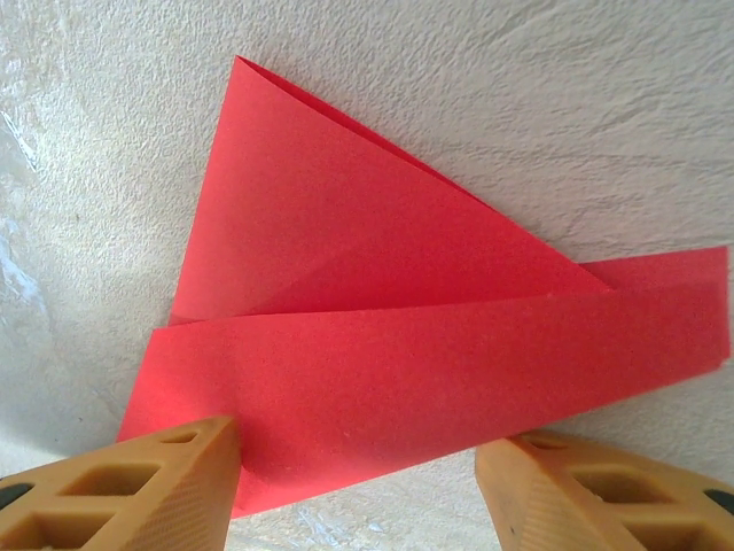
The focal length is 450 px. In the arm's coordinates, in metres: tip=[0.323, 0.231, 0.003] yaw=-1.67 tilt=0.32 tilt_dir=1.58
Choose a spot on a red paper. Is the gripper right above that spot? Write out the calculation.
Red paper: at (385, 327)
Going straight down, the gripper lands at: (367, 435)
Gap right in the picture ≈ 0.004 m
Gap up in the picture ≈ 0.030 m
Picture right, in the arm's axes = (cos(yaw), sin(yaw)) = (cos(-1.67), sin(-1.67)) = (-0.099, -0.995)
Picture up, in the arm's axes = (-sin(yaw), cos(yaw)) = (0.995, -0.099)
Move = gap right · picture right + gap up · picture up = 0.004 · (-0.099, -0.995) + 0.030 · (0.995, -0.099) = (0.029, -0.007) m
Goal = tip + move = (0.323, 0.231) + (0.029, -0.007) = (0.352, 0.224) m
Length of the move = √(0.029² + (-0.007)²) = 0.030 m
Lined up (within 0.02 m)? 0.030 ≥ 0.02, so no
